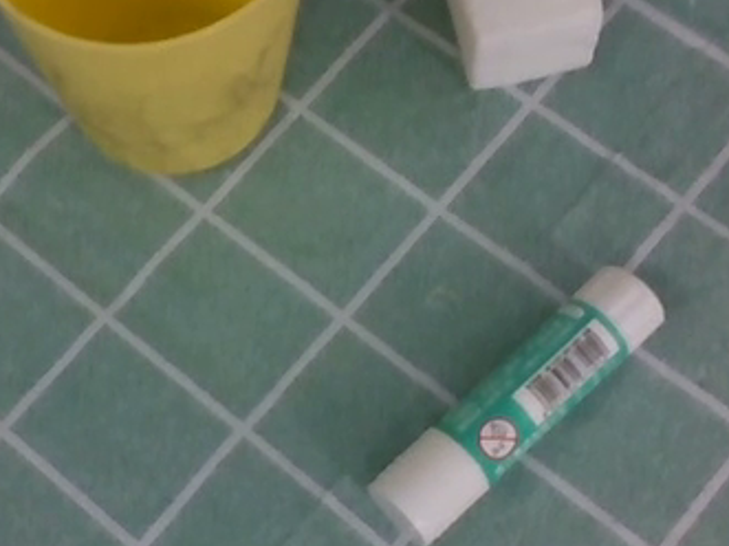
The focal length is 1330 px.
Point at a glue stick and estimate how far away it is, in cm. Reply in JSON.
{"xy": [452, 465], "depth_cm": 31.3}
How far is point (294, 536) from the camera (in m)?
0.330
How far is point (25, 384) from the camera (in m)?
0.349
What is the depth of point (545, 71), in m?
0.364
